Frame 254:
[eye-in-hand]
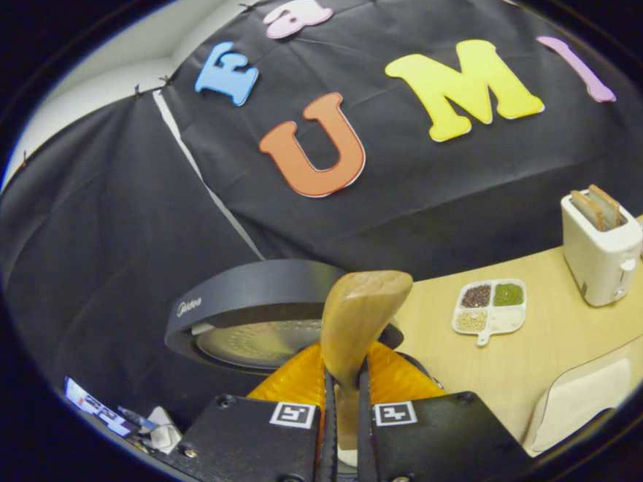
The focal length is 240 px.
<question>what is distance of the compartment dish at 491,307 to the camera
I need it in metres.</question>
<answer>0.391 m</answer>
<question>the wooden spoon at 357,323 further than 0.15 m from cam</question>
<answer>no</answer>
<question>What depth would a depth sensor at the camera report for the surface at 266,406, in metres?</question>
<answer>0.063 m</answer>
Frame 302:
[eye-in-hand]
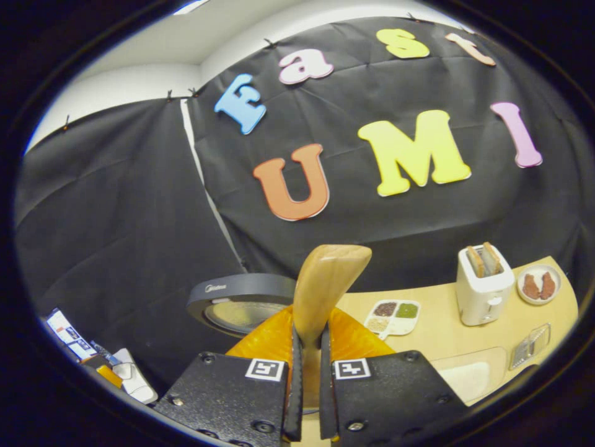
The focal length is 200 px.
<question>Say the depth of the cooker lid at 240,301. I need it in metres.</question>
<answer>0.239 m</answer>
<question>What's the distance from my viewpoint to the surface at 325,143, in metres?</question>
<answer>0.702 m</answer>
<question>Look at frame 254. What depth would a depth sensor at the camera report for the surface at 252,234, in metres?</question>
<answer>0.833 m</answer>
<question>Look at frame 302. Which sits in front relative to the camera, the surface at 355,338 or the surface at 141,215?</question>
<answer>the surface at 355,338</answer>
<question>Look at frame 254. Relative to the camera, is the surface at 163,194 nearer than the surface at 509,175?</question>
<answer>no</answer>
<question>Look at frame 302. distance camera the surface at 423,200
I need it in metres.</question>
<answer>0.603 m</answer>
